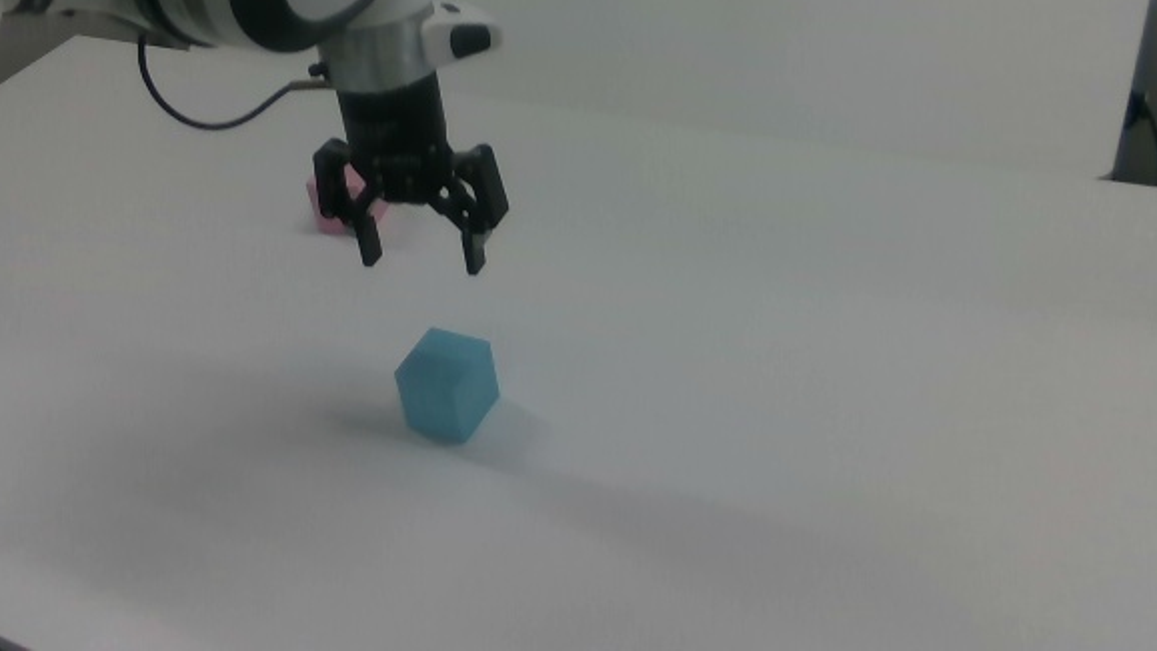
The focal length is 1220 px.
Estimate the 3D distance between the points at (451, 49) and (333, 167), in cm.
14.6
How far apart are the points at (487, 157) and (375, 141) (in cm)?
8.4
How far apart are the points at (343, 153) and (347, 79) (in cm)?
9.9
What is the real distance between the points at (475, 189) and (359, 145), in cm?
9.0
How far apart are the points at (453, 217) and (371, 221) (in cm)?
8.7
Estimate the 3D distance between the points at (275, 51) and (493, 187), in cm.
21.2
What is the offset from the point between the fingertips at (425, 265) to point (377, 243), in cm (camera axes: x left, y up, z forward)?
4.0, 1.7, 1.5
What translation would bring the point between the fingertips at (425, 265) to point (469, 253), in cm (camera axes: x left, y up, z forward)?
-3.7, 1.2, -3.5
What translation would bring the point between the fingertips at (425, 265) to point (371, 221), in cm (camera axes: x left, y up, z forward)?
4.3, 3.5, 0.4
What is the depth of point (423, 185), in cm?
90.2
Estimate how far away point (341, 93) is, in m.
0.883
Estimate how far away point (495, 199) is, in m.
0.918
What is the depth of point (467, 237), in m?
0.921
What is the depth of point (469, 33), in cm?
87.0
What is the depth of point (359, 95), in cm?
87.5
